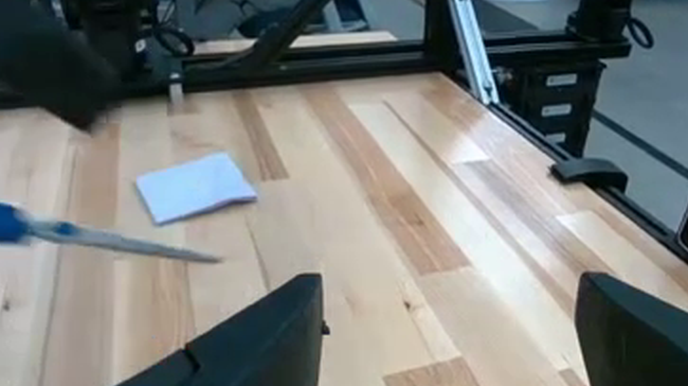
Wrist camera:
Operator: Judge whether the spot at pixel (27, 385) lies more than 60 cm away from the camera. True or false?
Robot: False
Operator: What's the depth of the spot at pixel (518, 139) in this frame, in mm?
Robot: Roughly 586 mm.
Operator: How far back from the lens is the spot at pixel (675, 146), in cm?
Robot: Approximately 269.8 cm.
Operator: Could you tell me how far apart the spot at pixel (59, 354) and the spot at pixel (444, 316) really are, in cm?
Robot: About 21.2 cm, straight-line.
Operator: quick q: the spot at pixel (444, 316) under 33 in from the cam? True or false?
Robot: True
